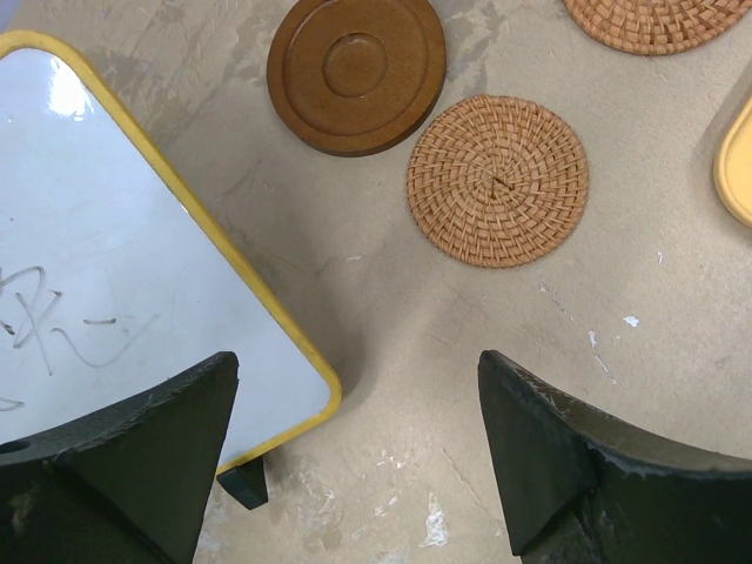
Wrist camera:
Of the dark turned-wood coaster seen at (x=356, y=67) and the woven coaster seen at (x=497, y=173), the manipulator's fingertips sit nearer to the woven coaster.
